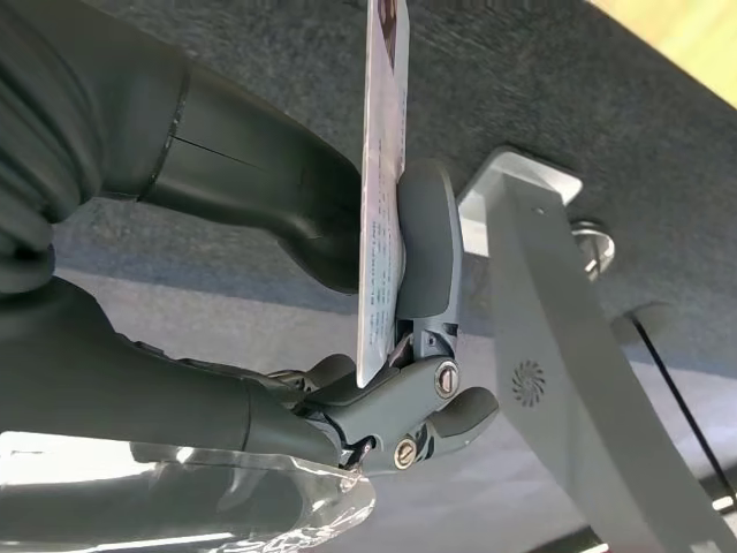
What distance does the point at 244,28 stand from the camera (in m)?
0.875

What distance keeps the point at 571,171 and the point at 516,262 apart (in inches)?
14.64

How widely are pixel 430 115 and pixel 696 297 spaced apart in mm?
1453

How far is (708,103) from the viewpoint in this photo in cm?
114.8

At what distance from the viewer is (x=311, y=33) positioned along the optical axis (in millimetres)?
899

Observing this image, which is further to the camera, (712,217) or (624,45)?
(712,217)

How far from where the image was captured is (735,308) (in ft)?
6.472

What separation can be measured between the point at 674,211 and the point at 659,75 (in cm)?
52.6

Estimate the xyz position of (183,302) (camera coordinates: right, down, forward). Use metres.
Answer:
(-0.517, 0.074, 1.420)

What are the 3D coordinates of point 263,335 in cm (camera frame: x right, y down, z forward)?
(-33.0, 18.9, 158.6)

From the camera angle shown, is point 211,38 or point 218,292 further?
point 218,292

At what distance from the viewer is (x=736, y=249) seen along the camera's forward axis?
164.4 centimetres

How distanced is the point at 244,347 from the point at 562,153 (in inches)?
43.70

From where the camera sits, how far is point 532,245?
1.089 m

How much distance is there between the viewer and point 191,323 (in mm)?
1490

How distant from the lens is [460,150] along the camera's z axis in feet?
3.794

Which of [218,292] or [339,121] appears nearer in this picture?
[339,121]
